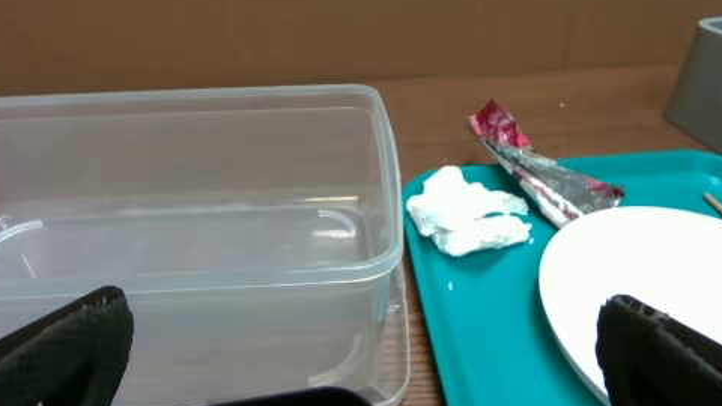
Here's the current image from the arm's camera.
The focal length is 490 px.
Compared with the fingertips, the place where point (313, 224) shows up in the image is higher.
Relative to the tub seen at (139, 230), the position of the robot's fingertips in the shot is lower.
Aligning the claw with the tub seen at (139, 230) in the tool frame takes 17.3 cm left and 15.2 cm down.
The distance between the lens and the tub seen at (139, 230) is 37.0 cm.
